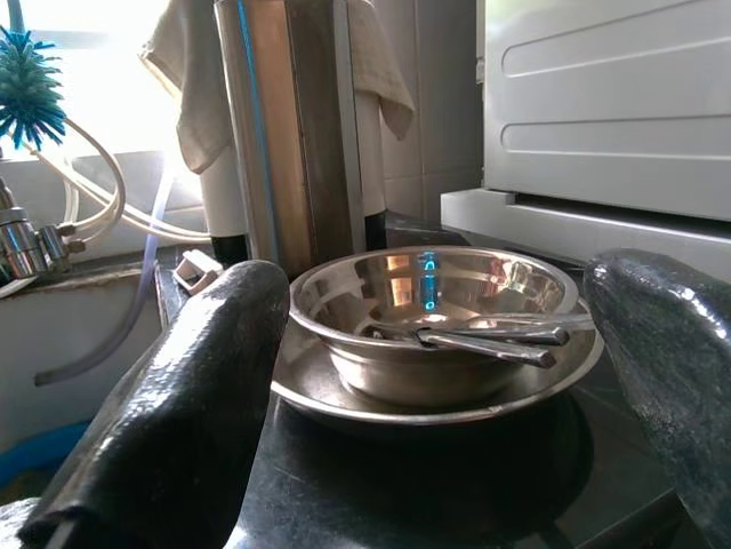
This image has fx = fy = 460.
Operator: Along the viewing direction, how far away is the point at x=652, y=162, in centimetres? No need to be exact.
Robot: 39cm
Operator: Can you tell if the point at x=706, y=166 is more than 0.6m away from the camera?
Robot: Nope
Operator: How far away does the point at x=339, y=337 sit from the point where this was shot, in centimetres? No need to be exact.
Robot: 20cm
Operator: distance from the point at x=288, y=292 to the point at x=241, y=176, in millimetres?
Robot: 307mm
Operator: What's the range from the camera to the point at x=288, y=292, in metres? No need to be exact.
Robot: 0.10m
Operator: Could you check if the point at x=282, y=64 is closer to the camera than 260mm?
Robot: Nope
